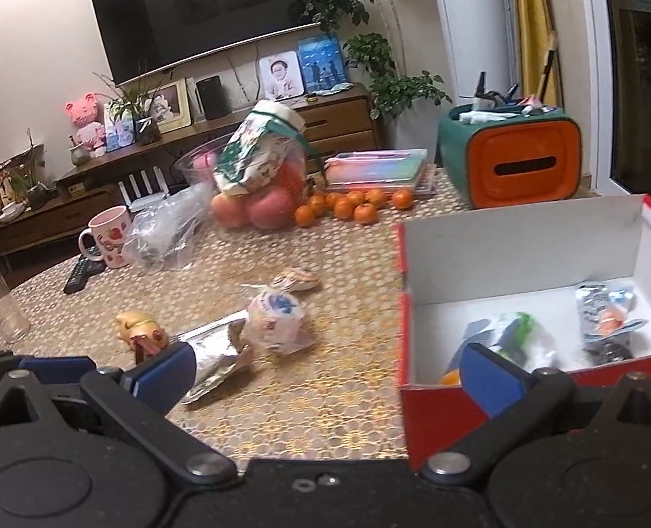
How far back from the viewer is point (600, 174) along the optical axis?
1416 mm

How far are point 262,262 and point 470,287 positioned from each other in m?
0.316

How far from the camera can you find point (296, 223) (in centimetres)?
69.7

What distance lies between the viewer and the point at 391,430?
0.325m

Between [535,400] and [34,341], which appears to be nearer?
[535,400]

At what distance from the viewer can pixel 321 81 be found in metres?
1.911

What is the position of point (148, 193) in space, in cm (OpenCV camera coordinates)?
(-96.4, -37.8, 206.5)

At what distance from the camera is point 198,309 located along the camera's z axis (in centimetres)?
54.5

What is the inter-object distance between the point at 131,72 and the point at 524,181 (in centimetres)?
206.3

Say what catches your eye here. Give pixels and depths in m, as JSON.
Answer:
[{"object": "remote", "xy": [83, 273], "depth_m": 0.700}]

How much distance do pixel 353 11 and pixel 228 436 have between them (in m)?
1.767

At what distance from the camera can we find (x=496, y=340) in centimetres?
31.4

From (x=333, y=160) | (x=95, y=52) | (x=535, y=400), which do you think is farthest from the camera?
(x=95, y=52)

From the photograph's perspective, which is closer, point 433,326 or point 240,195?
point 433,326

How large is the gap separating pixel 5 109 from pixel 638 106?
349.2cm

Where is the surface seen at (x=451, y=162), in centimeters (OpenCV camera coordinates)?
(18.8, -15.2, 58.0)

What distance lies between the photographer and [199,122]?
1994 millimetres

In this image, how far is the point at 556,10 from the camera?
120.4cm
